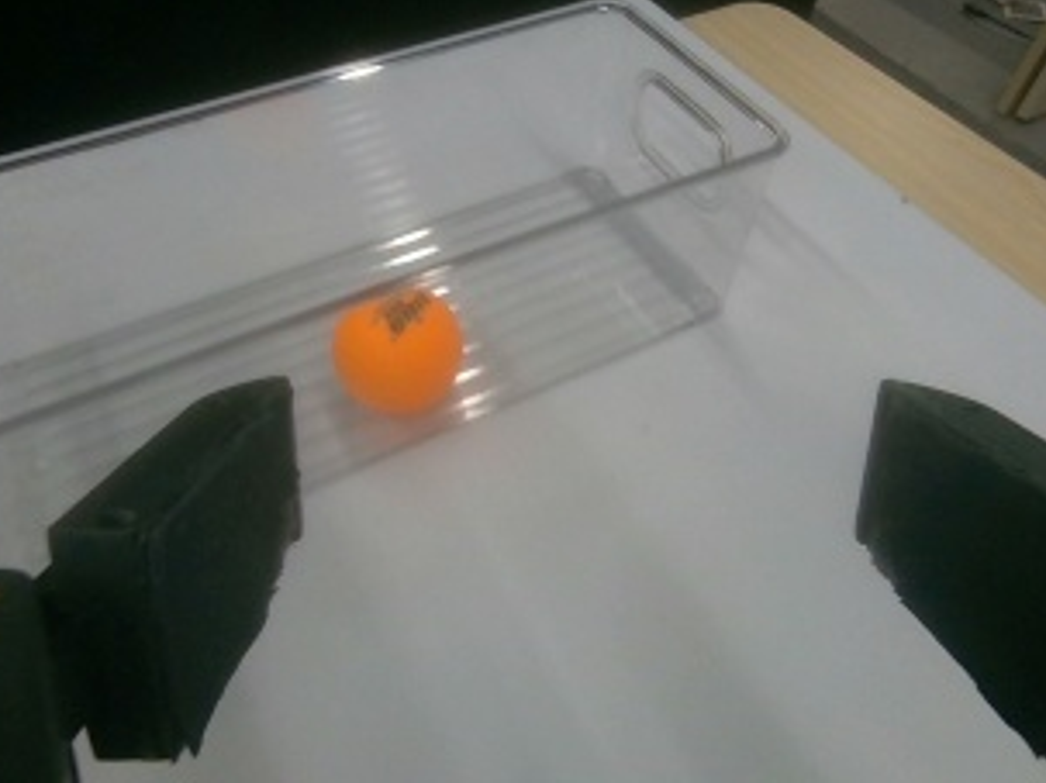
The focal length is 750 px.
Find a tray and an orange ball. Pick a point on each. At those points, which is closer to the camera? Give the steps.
Tray: pixel (39, 291), depth ~ 24.1 cm
Orange ball: pixel (398, 339), depth ~ 20.4 cm
Compare the depths: 20.4 < 24.1
Answer: orange ball
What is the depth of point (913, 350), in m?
0.27
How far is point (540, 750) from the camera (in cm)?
18.7
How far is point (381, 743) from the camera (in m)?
0.19
